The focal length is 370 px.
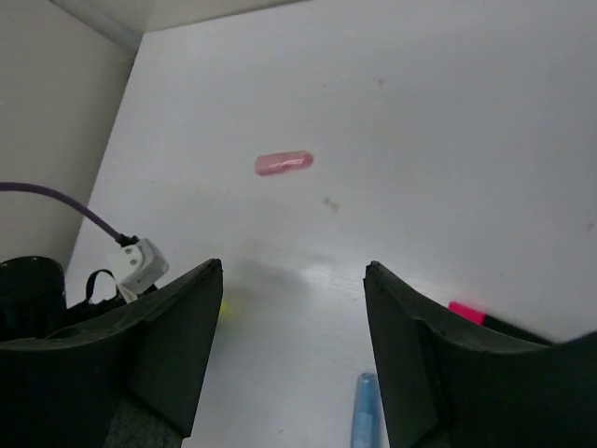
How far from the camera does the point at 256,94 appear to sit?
56.6 cm

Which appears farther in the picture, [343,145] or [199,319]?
[343,145]

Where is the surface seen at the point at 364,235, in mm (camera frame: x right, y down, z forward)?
(67, 17, 427)

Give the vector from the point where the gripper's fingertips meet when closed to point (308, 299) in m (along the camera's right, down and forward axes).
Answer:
(0.008, 0.075, 0.295)

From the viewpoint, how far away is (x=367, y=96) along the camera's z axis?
0.467m

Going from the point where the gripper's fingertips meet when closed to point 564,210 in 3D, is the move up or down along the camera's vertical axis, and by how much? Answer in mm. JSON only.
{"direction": "up", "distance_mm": 29}

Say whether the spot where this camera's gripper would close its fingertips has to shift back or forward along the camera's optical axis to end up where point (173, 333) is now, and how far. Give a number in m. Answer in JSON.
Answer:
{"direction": "back", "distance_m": 0.054}

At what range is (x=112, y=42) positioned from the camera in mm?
783

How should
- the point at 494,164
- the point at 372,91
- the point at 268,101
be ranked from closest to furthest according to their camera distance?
the point at 494,164, the point at 372,91, the point at 268,101

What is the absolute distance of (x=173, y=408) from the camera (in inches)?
3.81

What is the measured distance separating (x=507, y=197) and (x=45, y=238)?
0.816m

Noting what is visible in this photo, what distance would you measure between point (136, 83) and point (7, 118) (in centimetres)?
23.3

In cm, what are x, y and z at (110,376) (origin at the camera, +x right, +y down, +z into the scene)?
(-3.6, 2.8, 6.6)

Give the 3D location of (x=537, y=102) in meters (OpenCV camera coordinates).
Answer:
(0.233, -0.120, 0.366)

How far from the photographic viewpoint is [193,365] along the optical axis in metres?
0.112

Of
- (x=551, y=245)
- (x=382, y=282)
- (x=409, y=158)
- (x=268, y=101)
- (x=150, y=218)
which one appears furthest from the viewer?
(x=150, y=218)

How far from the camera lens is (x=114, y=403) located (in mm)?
67

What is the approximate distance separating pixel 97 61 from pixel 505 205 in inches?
32.26

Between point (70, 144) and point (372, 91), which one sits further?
point (70, 144)

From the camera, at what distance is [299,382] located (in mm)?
425

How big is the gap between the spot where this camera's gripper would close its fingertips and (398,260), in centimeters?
27.3

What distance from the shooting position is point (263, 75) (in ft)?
1.868

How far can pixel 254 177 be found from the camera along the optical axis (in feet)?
1.743

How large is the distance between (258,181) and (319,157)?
0.099 m

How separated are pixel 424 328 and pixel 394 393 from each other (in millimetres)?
29

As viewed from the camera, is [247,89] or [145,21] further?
[145,21]

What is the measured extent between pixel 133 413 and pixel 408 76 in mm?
457
